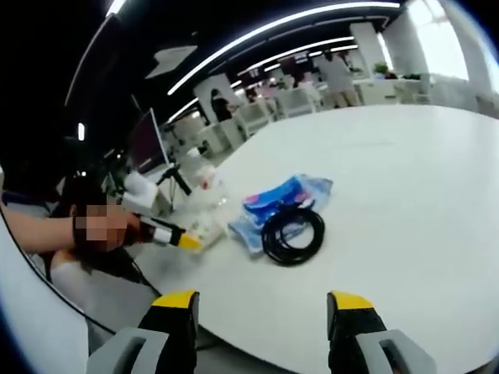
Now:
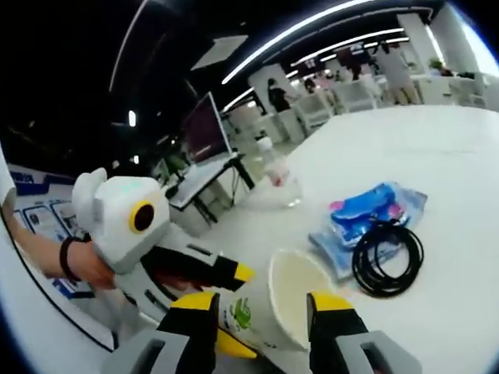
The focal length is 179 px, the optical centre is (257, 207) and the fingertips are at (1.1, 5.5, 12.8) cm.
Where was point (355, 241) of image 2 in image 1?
[264, 224]
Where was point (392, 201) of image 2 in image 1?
[298, 189]
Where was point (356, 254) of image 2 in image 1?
[265, 234]
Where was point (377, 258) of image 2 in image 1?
[283, 236]
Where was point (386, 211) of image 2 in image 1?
[293, 197]
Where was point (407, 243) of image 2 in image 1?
[312, 222]
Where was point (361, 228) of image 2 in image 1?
[271, 214]
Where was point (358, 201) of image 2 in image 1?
[271, 193]
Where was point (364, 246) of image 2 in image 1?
[271, 227]
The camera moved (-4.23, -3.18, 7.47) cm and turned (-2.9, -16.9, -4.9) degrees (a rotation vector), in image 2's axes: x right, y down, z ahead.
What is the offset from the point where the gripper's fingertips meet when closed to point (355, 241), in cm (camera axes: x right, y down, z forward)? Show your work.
In image 1: (264, 224)
Lens distortion: too large to triangulate
Depth ~ 24.6 cm
Right of the camera ~ 15.4 cm
Down from the camera ~ 5.3 cm
Offset = (right, down, depth) - fingertips = (15.4, 5.3, 24.6) - (1.1, 5.5, 12.8) = (14.3, -0.2, 11.8) cm
Would closing now pinch that exact spot? no
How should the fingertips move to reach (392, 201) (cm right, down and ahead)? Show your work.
In image 1: (298, 189)
Lens distortion: too large to triangulate
Depth ~ 23.9 cm
Right of the camera ~ 22.9 cm
Down from the camera ~ -1.1 cm
Offset = (right, down, depth) - fingertips = (22.9, -1.1, 23.9) - (1.1, 5.5, 12.8) = (21.8, -6.6, 11.1) cm
Would closing now pinch that exact spot? no
